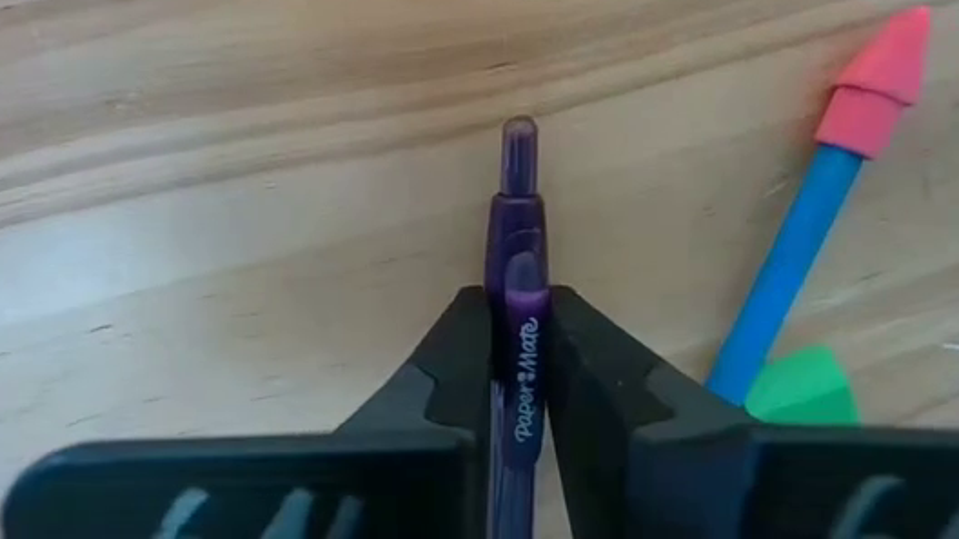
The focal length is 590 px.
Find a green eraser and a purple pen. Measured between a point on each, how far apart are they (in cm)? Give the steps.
Green eraser: pixel (809, 385), depth ≈ 11.3 cm
Purple pen: pixel (518, 274), depth ≈ 9.5 cm
Offset across the image ≈ 6.3 cm
Depth offset = 11.3 - 9.5 = 1.8 cm
Straight-line distance = sqrt(offset across the image^2 + depth offset^2) = sqrt(6.3^2 + 1.8^2) = 6.6 cm
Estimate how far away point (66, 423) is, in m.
0.113
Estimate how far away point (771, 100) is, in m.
0.103
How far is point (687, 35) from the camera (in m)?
0.100
